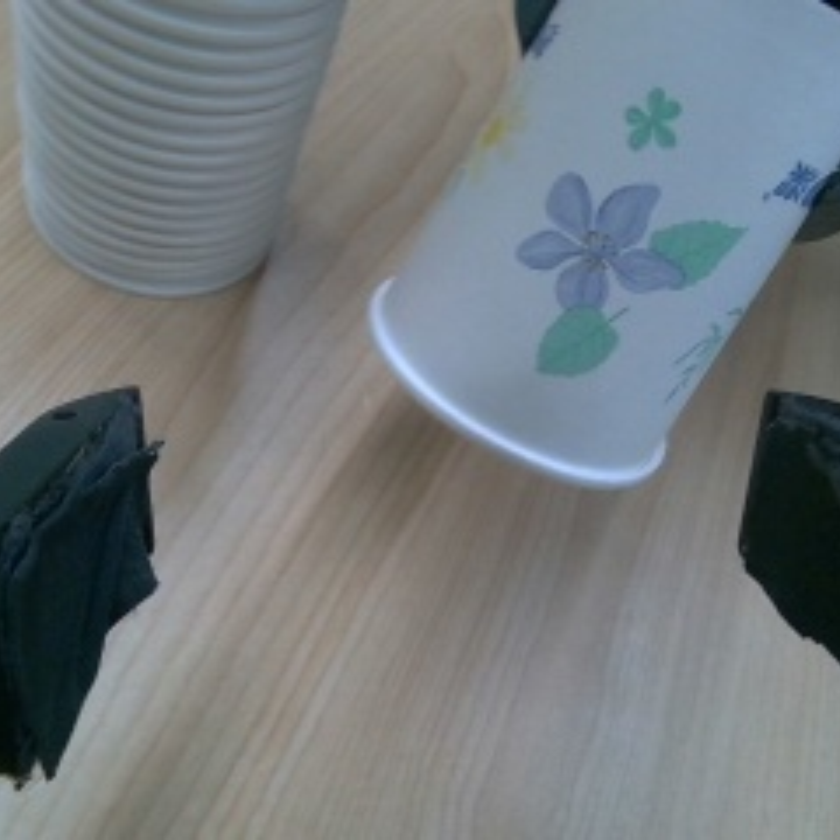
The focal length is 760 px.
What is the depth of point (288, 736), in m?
0.16
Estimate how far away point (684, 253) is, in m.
0.13
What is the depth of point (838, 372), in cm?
29.7
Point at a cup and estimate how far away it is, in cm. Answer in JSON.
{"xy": [687, 106], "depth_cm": 12.1}
